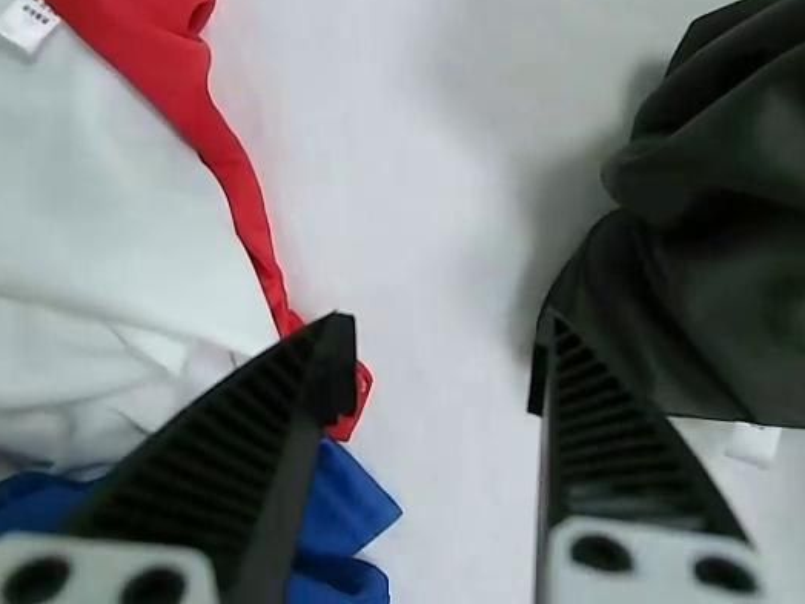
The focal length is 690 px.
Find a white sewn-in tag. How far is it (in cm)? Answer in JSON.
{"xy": [28, 20], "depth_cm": 20.0}
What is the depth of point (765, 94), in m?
0.14
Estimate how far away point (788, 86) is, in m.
0.14
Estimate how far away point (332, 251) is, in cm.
24.0
